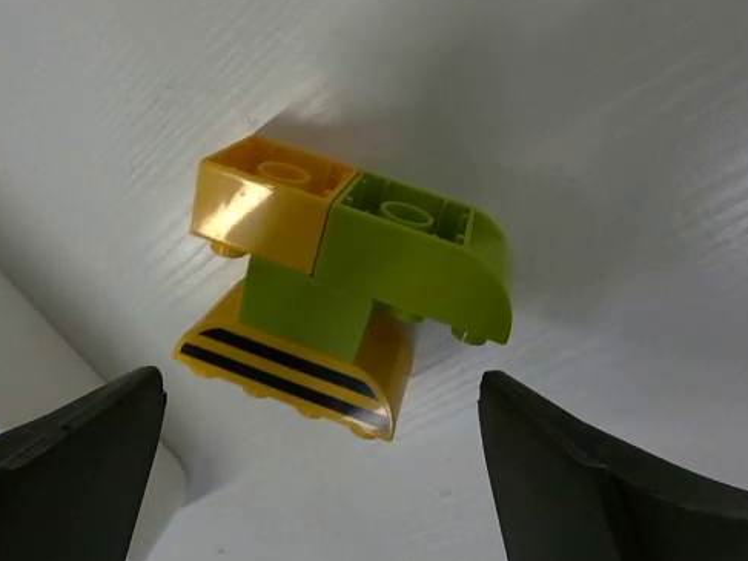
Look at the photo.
Q1. Let me know the length of the lime green brick near (292, 306).
A. 1.0 cm
B. 5.6 cm
C. 3.1 cm
D. 1.7 cm
A1. C. 3.1 cm

Q2. From the camera, how far is the lime green brick near (292, 306)?
A. 14.7 cm
B. 7.6 cm
C. 4.0 cm
A2. A. 14.7 cm

